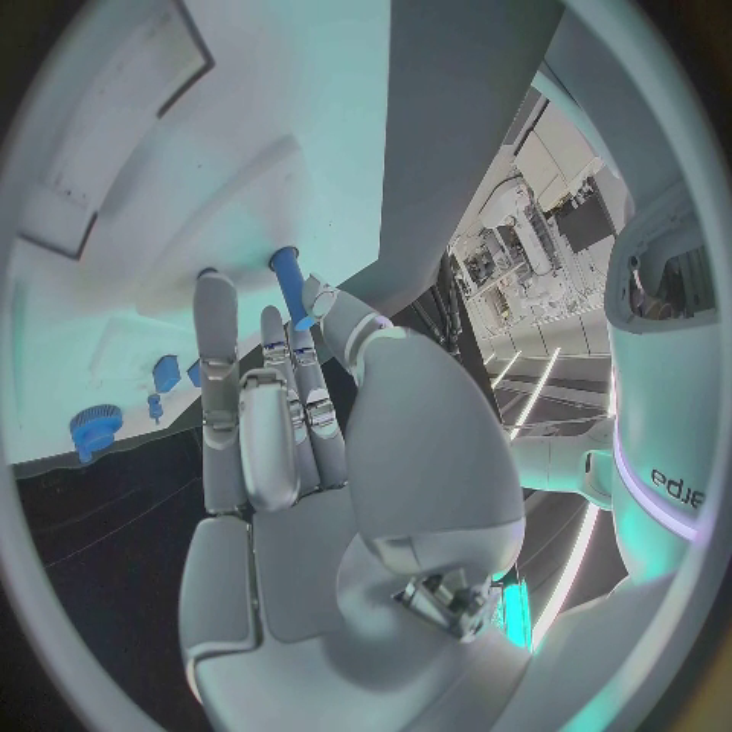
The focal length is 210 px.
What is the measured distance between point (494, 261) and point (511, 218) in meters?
0.997

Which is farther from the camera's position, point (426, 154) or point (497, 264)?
point (497, 264)

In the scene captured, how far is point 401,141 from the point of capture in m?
0.096

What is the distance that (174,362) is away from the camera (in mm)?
122

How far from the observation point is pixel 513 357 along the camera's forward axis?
3.927 metres

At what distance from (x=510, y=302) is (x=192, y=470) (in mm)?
4184

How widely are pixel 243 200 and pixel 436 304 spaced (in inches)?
27.62

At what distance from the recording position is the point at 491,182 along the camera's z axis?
1.401 metres

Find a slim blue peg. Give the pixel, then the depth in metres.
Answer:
(287, 284), 0.114 metres

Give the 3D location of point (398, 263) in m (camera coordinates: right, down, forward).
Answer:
(0.056, -0.117, 0.278)

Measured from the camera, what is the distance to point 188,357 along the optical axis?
0.461 ft

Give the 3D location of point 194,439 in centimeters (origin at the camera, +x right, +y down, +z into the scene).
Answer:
(-70.8, 25.5, 69.9)

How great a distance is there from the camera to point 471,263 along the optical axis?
305.8 centimetres

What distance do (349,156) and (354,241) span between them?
7.9cm

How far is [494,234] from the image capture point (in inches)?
95.60

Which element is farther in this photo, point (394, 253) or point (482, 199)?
point (482, 199)

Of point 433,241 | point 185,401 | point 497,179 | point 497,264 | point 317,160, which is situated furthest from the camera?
point 497,264

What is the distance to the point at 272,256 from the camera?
0.119m
